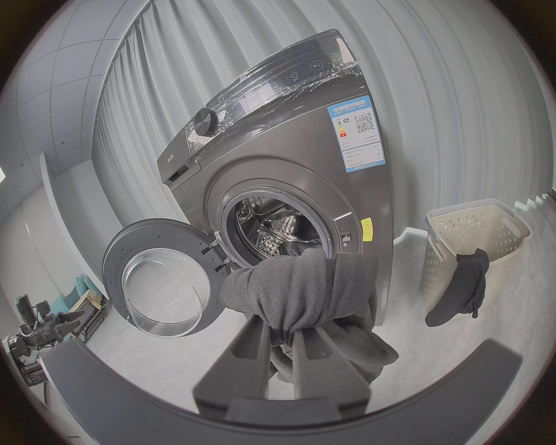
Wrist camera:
Could you estimate how much farther point [178, 261] is from the camera than point [319, 103] (millimeters)? 218
how far behind point [372, 112], depth-wise, is point [415, 211] (millimeters)? 511
What's the range from the camera to point [236, 167] (millimeters)? 322
Give me the depth of point [160, 287]. Report lengths in millimeters. 396
Along the viewing direction, how far away is point [244, 102] (millimeters)? 229
